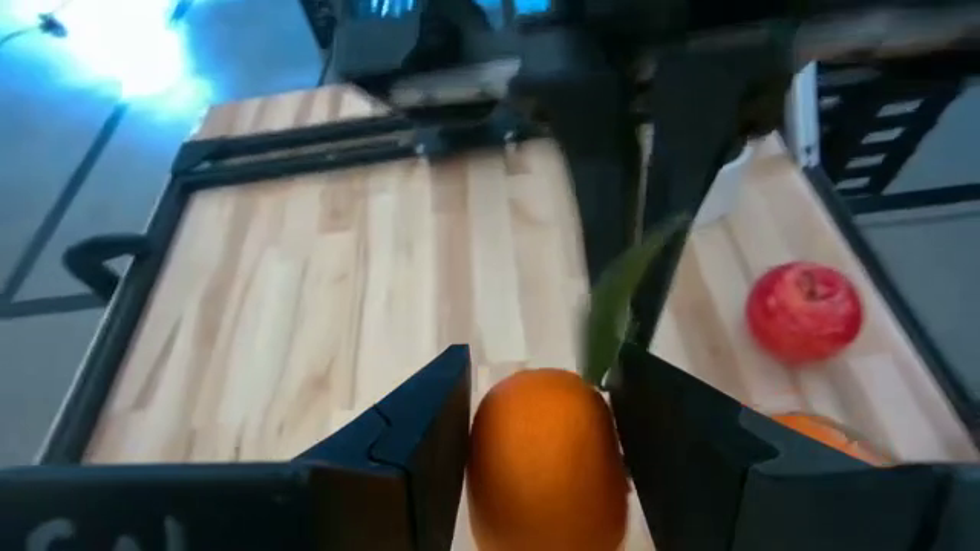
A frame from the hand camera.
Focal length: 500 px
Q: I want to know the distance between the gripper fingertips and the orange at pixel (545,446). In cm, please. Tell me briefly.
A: The gap from the gripper tips to the orange at pixel (545,446) is around 2.3 cm.
